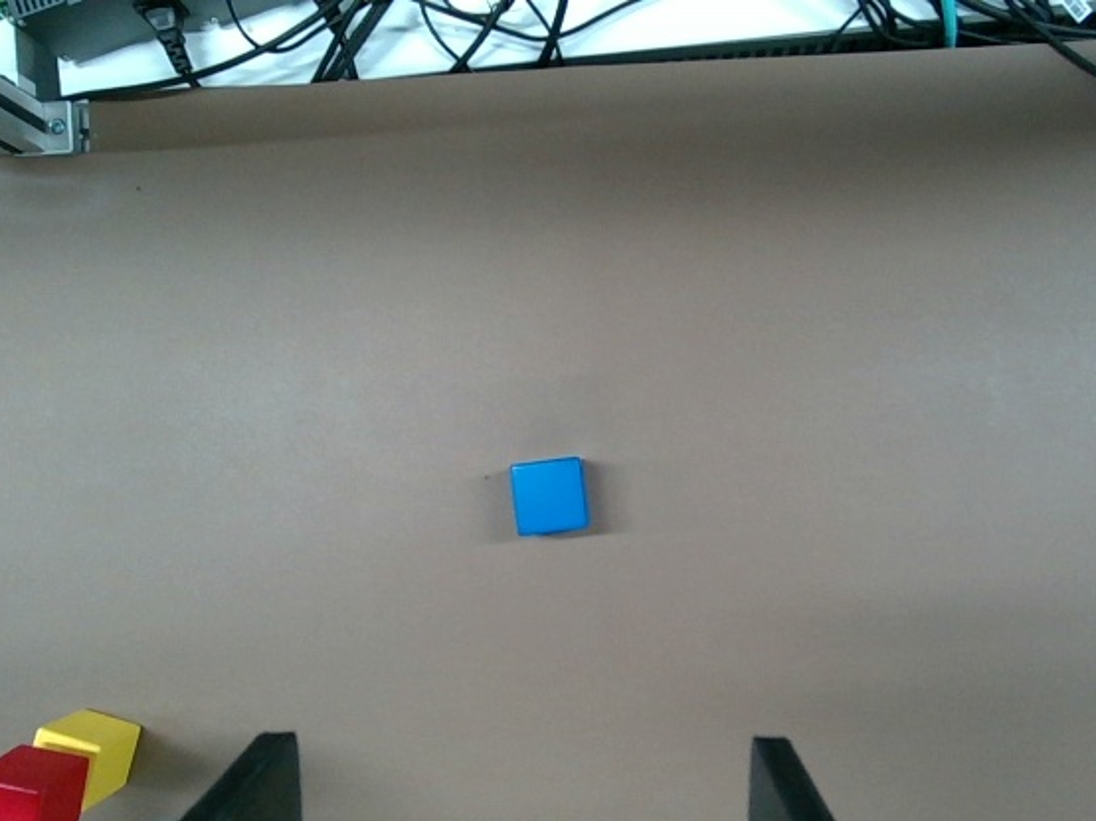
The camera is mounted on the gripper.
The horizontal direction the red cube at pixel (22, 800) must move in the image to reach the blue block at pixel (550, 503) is right.
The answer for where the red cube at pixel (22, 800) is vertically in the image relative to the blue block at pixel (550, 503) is down.
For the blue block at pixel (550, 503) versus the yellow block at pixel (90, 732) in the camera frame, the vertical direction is up.
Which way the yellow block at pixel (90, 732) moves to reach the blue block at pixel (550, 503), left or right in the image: right.
